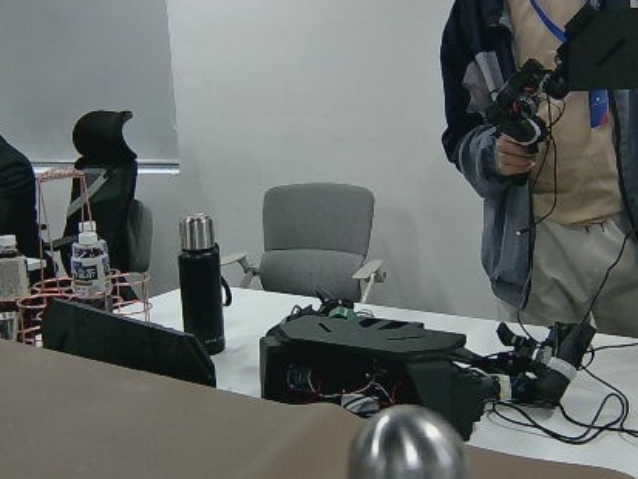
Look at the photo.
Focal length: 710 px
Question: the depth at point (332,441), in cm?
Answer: ~68.8 cm

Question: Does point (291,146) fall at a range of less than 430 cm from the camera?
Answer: yes

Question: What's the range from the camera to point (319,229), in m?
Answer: ~2.620 m

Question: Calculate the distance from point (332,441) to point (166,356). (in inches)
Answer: ~12.1 in

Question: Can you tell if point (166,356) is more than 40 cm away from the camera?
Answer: yes

